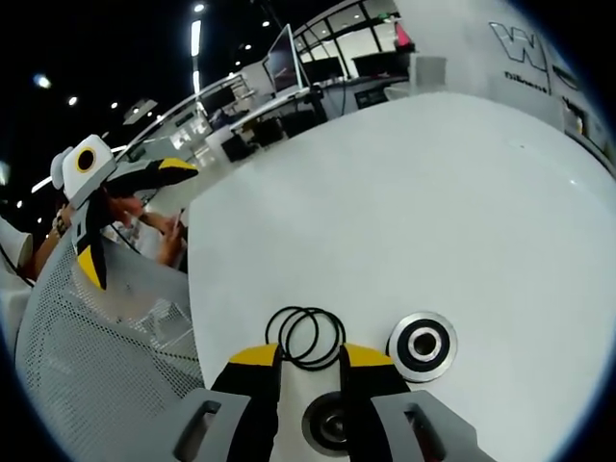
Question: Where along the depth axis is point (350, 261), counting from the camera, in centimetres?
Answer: Around 17.0cm.

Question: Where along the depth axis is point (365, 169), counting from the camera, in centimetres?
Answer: Around 26.4cm.

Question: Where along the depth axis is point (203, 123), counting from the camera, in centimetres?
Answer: Around 367.6cm.

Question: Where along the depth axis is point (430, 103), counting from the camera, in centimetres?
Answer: Around 45.9cm.

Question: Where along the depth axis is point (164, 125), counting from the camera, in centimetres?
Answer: Around 325.6cm.

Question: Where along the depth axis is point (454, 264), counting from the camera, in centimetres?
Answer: Around 13.1cm.

